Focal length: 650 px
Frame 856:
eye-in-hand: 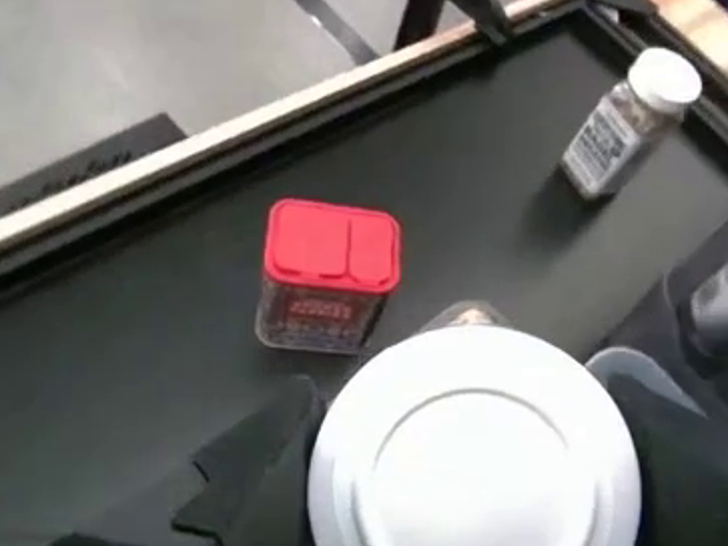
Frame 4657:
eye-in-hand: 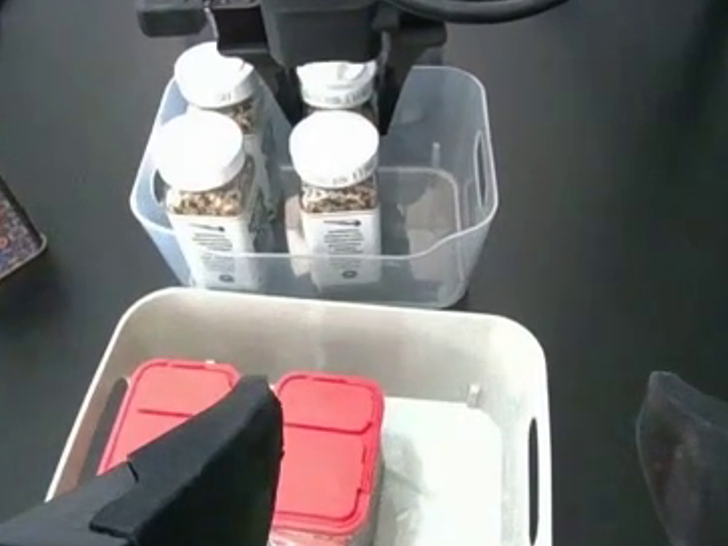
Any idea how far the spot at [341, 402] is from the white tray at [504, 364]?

About 8.8 cm

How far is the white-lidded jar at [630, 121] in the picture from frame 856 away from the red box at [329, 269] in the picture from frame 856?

About 24.4 cm

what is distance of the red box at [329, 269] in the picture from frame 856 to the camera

About 31.5 cm

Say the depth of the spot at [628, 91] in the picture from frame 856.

About 41.9 cm

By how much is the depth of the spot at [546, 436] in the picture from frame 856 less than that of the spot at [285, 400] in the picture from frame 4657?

19.0 cm

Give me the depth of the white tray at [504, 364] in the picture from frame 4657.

About 31.2 cm

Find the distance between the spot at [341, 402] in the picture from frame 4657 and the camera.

About 27.1 cm

